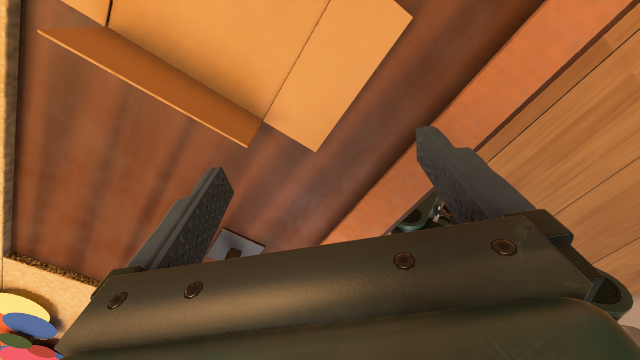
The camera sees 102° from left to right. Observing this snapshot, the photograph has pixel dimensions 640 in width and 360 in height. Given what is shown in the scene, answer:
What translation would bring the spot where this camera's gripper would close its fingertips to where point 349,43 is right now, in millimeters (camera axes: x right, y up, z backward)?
(25, 101, -61)

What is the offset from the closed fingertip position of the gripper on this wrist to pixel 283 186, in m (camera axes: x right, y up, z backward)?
(-0.040, -0.017, -0.142)

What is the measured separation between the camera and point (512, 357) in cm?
3.9

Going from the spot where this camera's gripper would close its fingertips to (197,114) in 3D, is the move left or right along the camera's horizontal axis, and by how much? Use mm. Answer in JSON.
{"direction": "left", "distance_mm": 88}

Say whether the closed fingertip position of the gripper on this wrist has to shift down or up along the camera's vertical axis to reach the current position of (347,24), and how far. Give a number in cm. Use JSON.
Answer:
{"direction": "up", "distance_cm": 11.3}

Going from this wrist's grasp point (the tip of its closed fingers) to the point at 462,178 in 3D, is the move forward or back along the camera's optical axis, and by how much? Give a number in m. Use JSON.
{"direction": "back", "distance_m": 0.055}

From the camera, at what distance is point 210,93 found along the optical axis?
0.744ft

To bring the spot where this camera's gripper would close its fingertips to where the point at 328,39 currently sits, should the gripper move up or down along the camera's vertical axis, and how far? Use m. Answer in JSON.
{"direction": "up", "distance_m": 0.104}

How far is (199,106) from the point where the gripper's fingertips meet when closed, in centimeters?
11.3

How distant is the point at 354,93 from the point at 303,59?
53mm

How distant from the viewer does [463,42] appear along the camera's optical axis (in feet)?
0.711

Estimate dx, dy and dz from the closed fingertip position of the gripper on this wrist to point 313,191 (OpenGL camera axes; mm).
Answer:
(-6, -23, -145)

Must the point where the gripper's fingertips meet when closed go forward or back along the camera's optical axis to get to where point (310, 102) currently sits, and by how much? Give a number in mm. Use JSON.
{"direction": "forward", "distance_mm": 87}

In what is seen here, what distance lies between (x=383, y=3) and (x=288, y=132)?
13.0 centimetres

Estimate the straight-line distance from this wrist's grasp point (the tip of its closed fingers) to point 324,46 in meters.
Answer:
0.117

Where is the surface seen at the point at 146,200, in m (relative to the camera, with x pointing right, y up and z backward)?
(-0.203, -0.024, -0.306)

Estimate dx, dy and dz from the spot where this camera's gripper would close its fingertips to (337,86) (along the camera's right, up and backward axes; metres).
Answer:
(0.016, 0.073, -0.079)

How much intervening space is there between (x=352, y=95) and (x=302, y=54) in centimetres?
5.5

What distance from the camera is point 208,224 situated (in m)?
0.128

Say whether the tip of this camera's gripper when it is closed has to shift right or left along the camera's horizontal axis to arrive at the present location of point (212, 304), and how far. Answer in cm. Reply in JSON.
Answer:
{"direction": "left", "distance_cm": 2.3}
